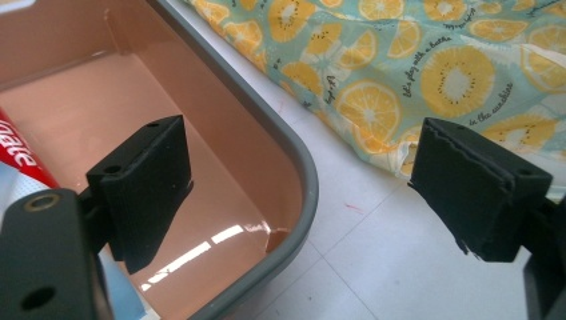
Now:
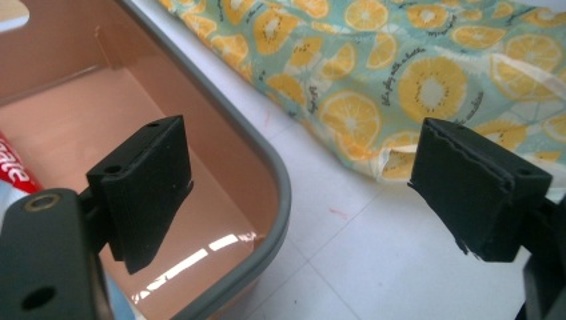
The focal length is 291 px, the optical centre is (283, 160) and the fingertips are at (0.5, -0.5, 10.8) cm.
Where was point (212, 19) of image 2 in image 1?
[224, 4]
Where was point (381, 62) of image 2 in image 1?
[403, 50]
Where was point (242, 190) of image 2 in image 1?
[255, 180]
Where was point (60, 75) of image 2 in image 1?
[67, 59]
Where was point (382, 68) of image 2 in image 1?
[404, 57]
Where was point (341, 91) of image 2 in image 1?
[360, 81]
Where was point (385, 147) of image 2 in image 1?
[404, 140]
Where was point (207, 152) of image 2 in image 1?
[220, 141]
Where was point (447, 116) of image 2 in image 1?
[472, 109]
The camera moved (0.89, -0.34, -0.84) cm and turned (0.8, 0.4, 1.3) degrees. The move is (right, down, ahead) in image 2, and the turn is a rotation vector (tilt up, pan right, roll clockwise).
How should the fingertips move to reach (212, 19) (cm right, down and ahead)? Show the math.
Match in image 1: (224, 4)
Lens distortion: small
Without the rotation = (224, 4) rotated by (-0.8, -0.4, -1.3) degrees = (219, 10)
Shift in y = 10 − 19 = -9 px, too small to triangulate
Estimated depth ≈ 30.3 cm
Right of the camera = (x − centre x) × depth ÷ focal length = (212 − 283) × 30.3 ÷ 291 = -7.4 cm
Down from the camera = (y − centre y) × depth ÷ focal length = (19 − 160) × 30.3 ÷ 291 = -14.7 cm
From the fingertips = (right, down, depth) − fingertips = (-7.4, -14.7, 30.3) − (0.5, -0.5, 10.8) = (-7.9, -14.2, 19.5) cm
Between the fingers? no
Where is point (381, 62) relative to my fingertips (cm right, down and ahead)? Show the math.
Match in image 1: (403, 50)
Lens distortion: small
Without the rotation = (403, 50) rotated by (-0.8, -0.4, -1.3) degrees = (398, 52)
Shift in x = 398 − 381 = 17 px
Pixels from centre = 398 − 283 = 115 px
Depth = (focal length × move right − pixels from centre × move ahead) ÷ shift = (291 × 0.89 − 115 × (-0.84)) ÷ 17 = (258.99 − (-96.6)) ÷ 17 = 355.59 ÷ 17 = 20.9 cm
Right of the camera = (x − centre x) × depth ÷ focal length = (381 − 283) × 20.9 ÷ 291 = 7.0 cm
Down from the camera = (y − centre y) × depth ÷ focal length = (62 − 160) × 20.9 ÷ 291 = -7.0 cm
From the fingertips = (right, down, depth) − fingertips = (7.0, -7.0, 20.9) − (0.5, -0.5, 10.8) = (6.5, -6.5, 10.1) cm
Between the fingers? no
